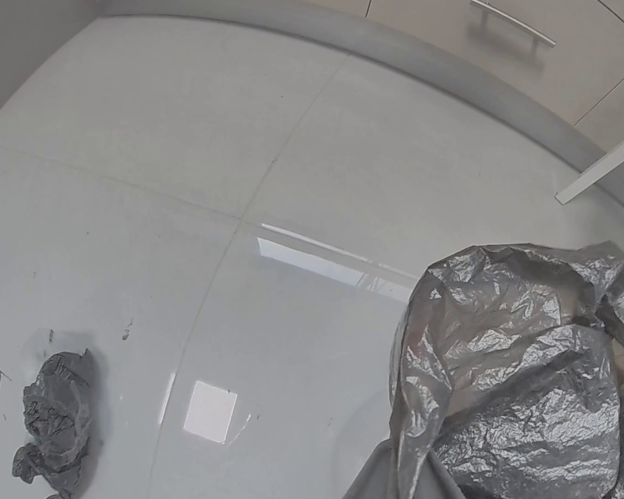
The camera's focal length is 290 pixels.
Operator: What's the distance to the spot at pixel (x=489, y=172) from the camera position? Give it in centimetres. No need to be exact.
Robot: 47 cm
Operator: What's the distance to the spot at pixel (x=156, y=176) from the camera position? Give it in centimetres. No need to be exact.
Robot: 42 cm
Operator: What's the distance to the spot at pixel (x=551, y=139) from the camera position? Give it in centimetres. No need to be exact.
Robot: 49 cm
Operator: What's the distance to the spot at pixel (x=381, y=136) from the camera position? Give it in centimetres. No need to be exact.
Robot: 47 cm
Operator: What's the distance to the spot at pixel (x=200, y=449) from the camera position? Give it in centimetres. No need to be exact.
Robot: 28 cm
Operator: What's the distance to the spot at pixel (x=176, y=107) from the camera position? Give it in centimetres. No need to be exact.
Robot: 48 cm
